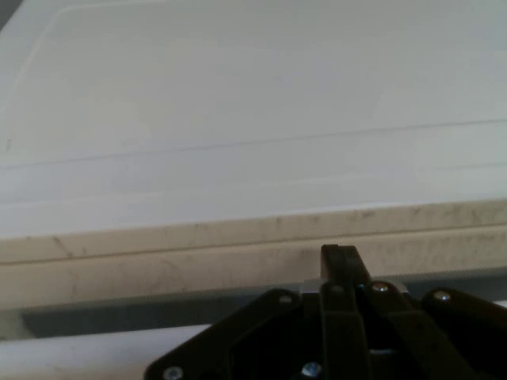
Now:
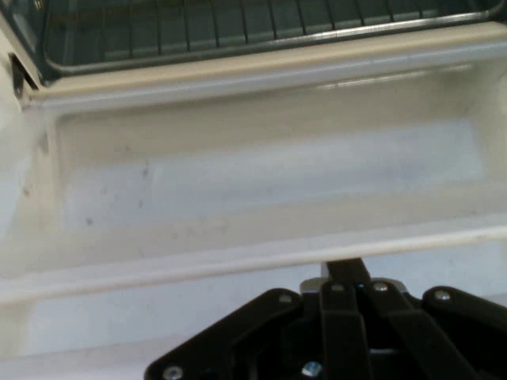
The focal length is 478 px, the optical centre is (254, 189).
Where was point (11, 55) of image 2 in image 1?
out of view
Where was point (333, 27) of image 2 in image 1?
out of view
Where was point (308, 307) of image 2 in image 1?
on the gripper
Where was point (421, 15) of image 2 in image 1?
out of view
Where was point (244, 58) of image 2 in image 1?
out of view
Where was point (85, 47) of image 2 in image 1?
out of view
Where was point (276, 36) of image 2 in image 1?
out of view
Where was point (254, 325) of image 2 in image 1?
on the gripper
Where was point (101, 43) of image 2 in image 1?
out of view
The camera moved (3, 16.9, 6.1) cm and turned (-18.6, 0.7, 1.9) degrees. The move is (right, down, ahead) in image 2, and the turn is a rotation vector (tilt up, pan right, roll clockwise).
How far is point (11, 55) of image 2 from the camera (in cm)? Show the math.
Match in image 1: out of view, so can't triangulate
Depth: about 34.4 cm
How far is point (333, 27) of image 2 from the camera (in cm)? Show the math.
Match in image 1: out of view, so can't triangulate
Depth: about 39.2 cm
